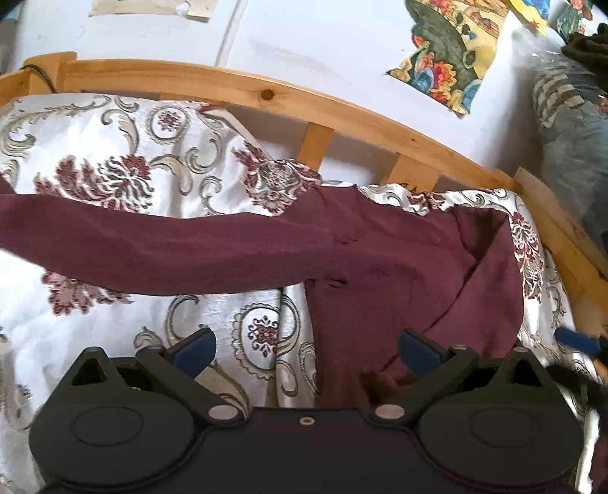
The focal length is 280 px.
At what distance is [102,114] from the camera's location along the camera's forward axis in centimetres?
24.6

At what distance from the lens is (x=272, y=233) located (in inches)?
12.62

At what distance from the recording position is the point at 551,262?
0.467 m

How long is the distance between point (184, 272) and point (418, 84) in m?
0.567

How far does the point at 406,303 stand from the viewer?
33.7 centimetres

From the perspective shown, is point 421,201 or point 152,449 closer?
point 152,449

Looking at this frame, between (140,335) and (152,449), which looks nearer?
(152,449)

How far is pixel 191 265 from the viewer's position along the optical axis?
258mm

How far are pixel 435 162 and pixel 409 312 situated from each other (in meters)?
0.365

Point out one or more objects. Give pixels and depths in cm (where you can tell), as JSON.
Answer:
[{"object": "side rail", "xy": [559, 224]}, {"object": "patterned bedspread", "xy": [114, 160], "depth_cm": 25.4}, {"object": "wooden bed rail", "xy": [304, 99], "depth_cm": 41.7}, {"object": "maroon long-sleeved garment", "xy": [380, 266], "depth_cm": 34.6}]

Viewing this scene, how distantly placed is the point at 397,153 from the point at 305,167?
19.7cm

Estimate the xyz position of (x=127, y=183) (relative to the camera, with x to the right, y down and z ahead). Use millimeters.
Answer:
(-200, -87, 261)

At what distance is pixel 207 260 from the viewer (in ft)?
0.879

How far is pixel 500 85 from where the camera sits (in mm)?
483

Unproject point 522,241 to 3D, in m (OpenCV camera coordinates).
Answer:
(0.427, -0.040, 0.446)

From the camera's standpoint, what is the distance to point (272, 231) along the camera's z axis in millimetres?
322

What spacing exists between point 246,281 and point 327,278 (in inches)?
3.74

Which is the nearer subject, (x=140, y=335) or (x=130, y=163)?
(x=140, y=335)
